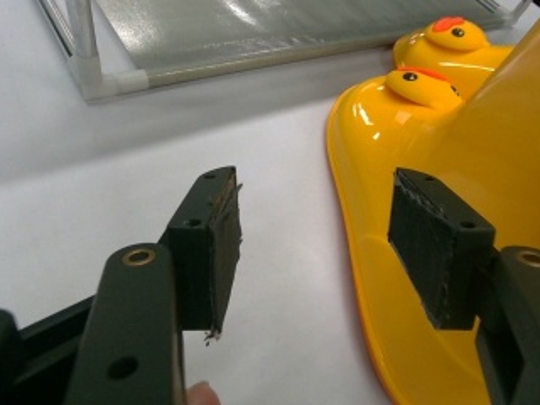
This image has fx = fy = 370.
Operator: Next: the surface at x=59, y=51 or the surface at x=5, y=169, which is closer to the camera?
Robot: the surface at x=5, y=169
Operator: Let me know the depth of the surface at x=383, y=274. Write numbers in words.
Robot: one hundred sixty-two millimetres
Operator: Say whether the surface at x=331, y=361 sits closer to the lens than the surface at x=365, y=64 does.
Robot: yes
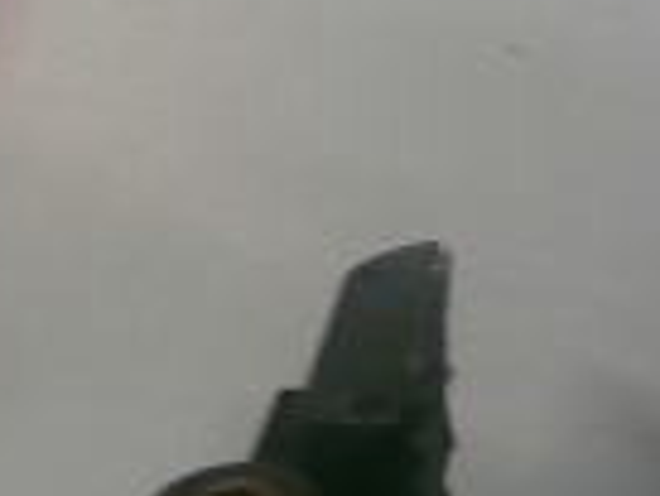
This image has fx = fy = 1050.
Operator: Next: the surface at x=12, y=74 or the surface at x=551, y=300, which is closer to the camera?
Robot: the surface at x=551, y=300
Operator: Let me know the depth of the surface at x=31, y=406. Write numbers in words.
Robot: one hundred thirty-four millimetres
